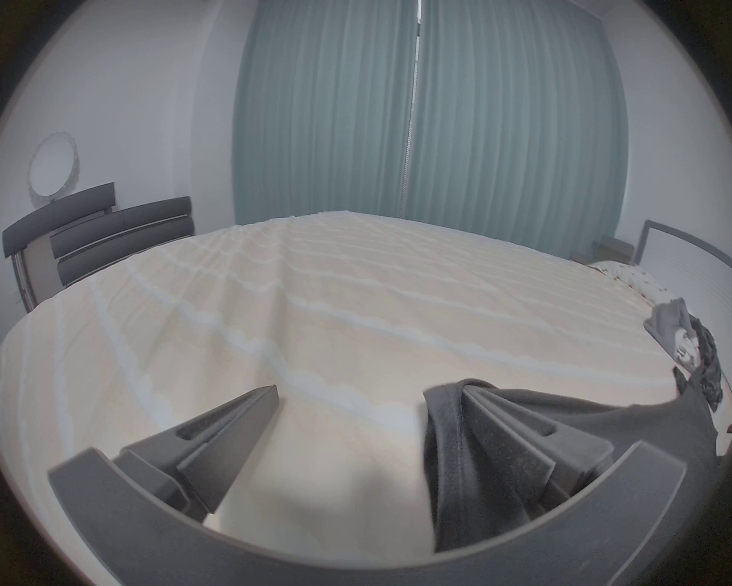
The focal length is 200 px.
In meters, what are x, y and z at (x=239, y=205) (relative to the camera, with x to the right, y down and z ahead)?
(-1.221, -0.857, 1.645)

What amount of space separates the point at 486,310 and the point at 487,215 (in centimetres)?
123.8

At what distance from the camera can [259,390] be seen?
0.082 meters

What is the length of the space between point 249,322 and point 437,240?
564 millimetres

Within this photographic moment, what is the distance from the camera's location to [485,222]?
1139mm

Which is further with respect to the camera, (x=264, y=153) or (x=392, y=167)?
(x=264, y=153)

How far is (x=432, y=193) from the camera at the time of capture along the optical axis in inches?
46.00

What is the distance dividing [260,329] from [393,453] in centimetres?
12.4

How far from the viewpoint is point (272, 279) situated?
21.9 centimetres

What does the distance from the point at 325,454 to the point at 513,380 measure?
13.8 centimetres

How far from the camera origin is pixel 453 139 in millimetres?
979

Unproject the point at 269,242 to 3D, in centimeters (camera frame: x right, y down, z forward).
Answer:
(-19.1, -10.2, 36.9)

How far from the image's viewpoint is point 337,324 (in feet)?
0.542

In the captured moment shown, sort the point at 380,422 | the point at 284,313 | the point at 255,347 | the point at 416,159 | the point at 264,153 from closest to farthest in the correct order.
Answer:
1. the point at 380,422
2. the point at 255,347
3. the point at 284,313
4. the point at 416,159
5. the point at 264,153

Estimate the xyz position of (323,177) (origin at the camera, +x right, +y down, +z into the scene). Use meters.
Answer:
(-0.300, -0.852, 1.326)

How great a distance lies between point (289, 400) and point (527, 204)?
1.565 m

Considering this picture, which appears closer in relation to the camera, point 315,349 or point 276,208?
point 315,349

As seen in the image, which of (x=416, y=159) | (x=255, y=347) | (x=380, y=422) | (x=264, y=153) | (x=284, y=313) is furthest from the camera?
(x=264, y=153)

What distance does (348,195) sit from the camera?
52.44 inches

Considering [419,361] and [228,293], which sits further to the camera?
[228,293]

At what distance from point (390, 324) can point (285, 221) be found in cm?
60.3

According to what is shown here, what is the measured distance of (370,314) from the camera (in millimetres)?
184

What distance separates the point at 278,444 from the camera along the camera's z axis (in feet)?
0.246
